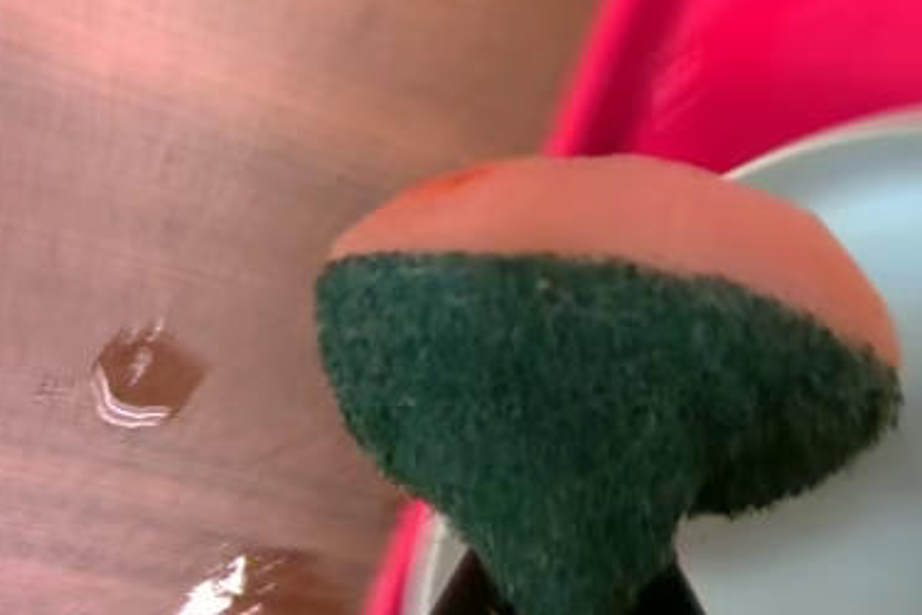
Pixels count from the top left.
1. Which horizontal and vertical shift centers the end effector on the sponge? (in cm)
right 0.4, up 3.7
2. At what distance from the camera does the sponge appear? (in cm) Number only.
6.7
